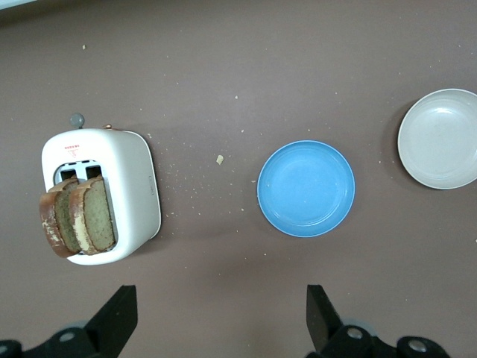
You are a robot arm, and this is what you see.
### Give me the side offset to the slice at (57, 225), measured from the fingertips. Use mm. Number only. Use signs: + is left.
+241

### Determine if the end effector, advanced 100 millimetres along its pointing direction, would still be short of the slice at (57, 225).
yes

### fingertips to the toaster under 700 millimetres?
yes

